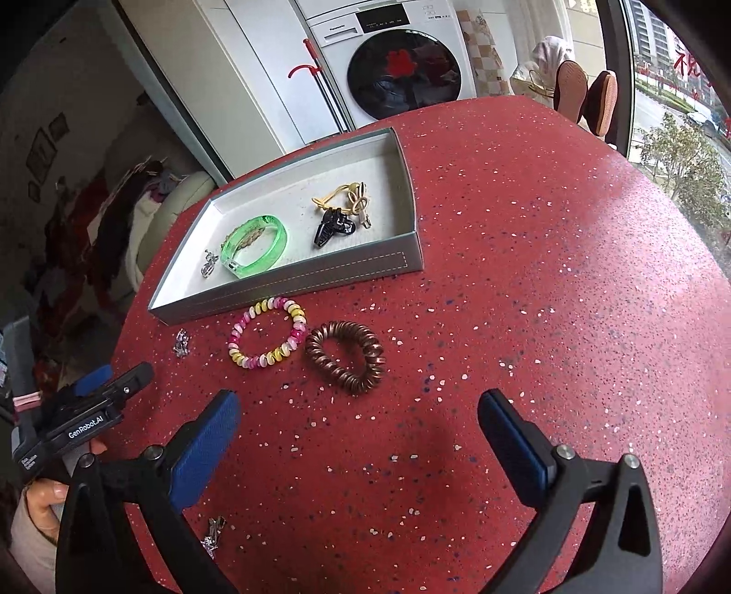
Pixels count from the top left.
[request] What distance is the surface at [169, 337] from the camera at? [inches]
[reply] 10.6in.
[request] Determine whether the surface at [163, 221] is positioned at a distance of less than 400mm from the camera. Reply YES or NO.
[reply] NO.
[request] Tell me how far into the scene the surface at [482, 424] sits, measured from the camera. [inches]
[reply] 4.0in.
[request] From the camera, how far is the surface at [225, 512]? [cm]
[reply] 14.1cm.
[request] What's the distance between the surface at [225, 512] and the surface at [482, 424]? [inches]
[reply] 6.8in.
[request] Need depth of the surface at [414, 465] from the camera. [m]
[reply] 0.129m.
